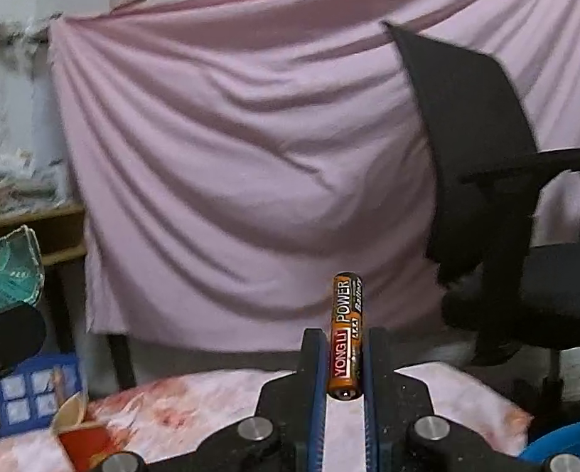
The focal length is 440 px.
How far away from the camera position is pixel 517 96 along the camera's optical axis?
890 millimetres

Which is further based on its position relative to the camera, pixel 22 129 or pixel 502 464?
pixel 22 129

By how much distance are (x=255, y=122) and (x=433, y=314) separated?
2.202ft

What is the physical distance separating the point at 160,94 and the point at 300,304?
70.8cm

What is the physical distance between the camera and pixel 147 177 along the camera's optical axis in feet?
3.957

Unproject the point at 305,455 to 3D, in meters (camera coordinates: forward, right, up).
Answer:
(0.076, 0.002, -0.042)

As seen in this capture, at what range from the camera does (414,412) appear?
0.276 ft

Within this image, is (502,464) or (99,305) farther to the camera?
(99,305)

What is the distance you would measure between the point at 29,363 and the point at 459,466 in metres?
0.457

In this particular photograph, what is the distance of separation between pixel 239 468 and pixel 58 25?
160.5 cm

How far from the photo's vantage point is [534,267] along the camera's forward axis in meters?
0.684

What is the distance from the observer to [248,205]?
113.2 cm

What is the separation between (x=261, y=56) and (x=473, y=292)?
81.4 cm

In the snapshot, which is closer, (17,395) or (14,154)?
(17,395)

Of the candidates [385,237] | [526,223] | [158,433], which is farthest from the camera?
[385,237]

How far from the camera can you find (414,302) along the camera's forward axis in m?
1.055

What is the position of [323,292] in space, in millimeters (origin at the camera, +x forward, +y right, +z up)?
(1118, 84, -144)

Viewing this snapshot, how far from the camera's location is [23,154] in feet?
4.097

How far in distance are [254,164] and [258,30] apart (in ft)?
1.190

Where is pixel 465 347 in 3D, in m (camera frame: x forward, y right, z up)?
(1.065, 0.461, -0.298)

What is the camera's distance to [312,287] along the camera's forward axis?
1125mm

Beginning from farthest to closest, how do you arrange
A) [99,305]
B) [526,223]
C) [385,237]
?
[99,305]
[385,237]
[526,223]

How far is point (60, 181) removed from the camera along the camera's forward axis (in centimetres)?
130.5
